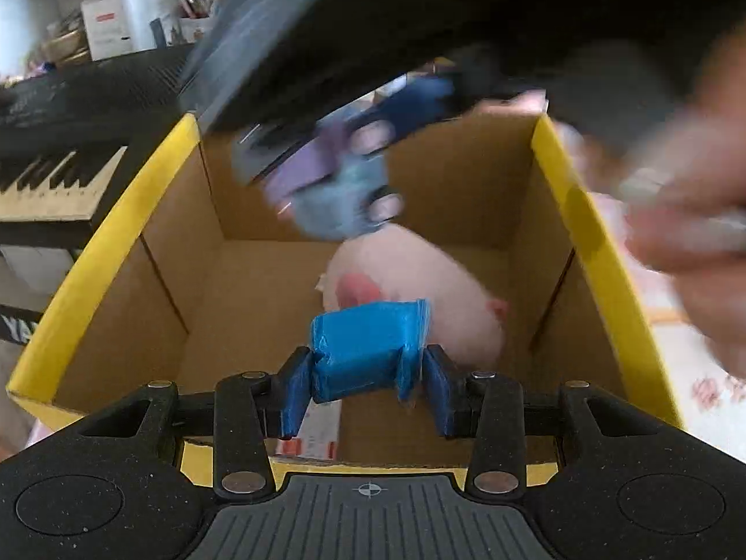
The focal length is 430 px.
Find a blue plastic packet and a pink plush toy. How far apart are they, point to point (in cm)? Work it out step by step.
Blue plastic packet: at (368, 347), depth ≈ 13.3 cm
Pink plush toy: at (390, 264), depth ≈ 21.1 cm
Difference in the image plane ≈ 2.6 cm
Depth difference = 21.1 - 13.3 = 7.8 cm
Distance = sqrt(difference in the image plane^2 + depth difference^2) = sqrt(2.6^2 + 7.8^2) = 8.2 cm
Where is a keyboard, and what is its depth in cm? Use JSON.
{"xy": [31, 162], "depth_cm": 43.0}
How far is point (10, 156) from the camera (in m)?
0.438
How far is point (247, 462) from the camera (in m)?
0.064
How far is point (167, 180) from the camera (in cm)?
23.1
